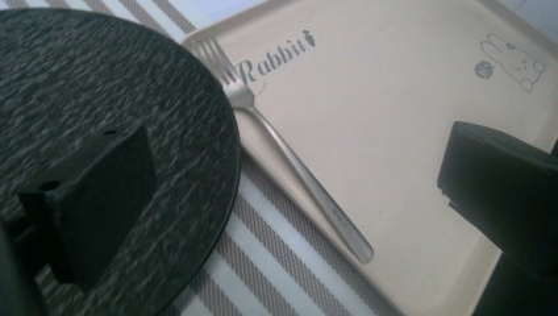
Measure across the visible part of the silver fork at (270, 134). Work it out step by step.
Real size: about 20.6 cm
Edge pixels: (198, 39), (366, 262)
Size in pixels = sqrt((366 - 198)^2 + (262 - 39)^2) = 279 px
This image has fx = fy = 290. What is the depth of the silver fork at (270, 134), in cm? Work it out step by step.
Distance from the camera = focal length * real size / size in pixels = 290 * 20.6 / 279 = 21.4 cm
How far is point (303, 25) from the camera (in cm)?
26.3
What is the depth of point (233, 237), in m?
0.171
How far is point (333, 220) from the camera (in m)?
0.184
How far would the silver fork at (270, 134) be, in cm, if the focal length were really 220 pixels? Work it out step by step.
Distance from the camera = focal length * real size / size in pixels = 220 * 20.6 / 279 = 16.2 cm
